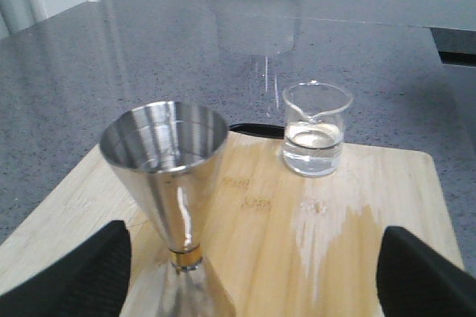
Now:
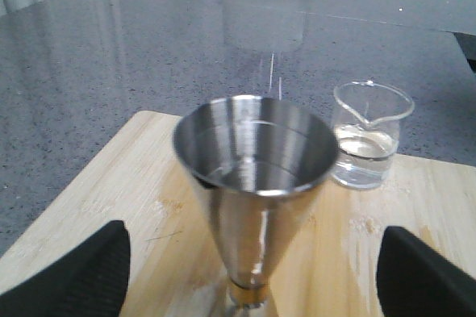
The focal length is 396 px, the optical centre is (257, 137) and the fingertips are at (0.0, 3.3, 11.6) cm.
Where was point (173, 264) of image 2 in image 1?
[142, 247]
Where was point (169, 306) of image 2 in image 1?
[137, 279]
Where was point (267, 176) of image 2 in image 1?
[184, 161]
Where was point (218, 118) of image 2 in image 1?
[140, 121]
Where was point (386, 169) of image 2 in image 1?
[334, 157]
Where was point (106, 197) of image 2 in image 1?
[89, 194]
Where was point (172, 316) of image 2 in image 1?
[138, 287]
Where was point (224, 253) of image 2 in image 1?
[156, 224]
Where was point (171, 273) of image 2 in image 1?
[140, 253]
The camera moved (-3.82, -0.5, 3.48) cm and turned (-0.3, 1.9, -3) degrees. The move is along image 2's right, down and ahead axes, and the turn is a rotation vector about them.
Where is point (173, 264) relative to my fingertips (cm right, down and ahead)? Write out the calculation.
Same point in image 1: (142, 247)
Lens distortion: small
Corrected for the turn = (142, 247) rotated by (0.3, -1.9, 3) degrees = (122, 239)
Disparity in x = 122 - 173 = -51 px
Pixels from centre = 122 - 257 = -135 px
Depth = (focal length * move right - pixels from centre * move ahead) / disparity = (396 * (-3.82) - (-135) * 3.48) / (-51) = (-1512.72 - (-469.8)) / (-51) = -1042.92 / (-51) = 20.4 cm
Right of the camera = (x - centre x) * depth / focal length = (173 - 257) * 20.4 / 396 = -4.3 cm
Down from the camera = (y - centre y) * depth / focal length = (264 - 137) * 20.4 / 396 = 6.5 cm
Offset = (right, down, depth) - fingertips = (-4.3, 6.5, 20.4) - (0.0, 3.3, 11.6) = (-4.3, 3.2, 8.8) cm
If I closed now, would that point be between the fingertips? no
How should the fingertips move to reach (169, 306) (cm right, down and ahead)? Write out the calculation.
Same point in image 1: (137, 279)
Lens distortion: small
Corrected for the turn = (137, 279) rotated by (0.3, -1.9, 3) degrees = (115, 271)
Disparity in x = 115 - 169 = -54 px
Pixels from centre = 115 - 257 = -142 px
Depth = (focal length * move right - pixels from centre * move ahead) / disparity = (396 * (-3.82) - (-142) * 3.48) / (-54) = (-1512.72 - (-494.16)) / (-54) = -1018.56 / (-54) = 18.9 cm
Right of the camera ~ -4.1 cm
Down from the camera ~ 7.9 cm
Offset = (right, down, depth) - fingertips = (-4.1, 7.9, 18.9) - (0.0, 3.3, 11.6) = (-4.1, 4.6, 7.3) cm
If I closed now, would that point be between the fingertips? no
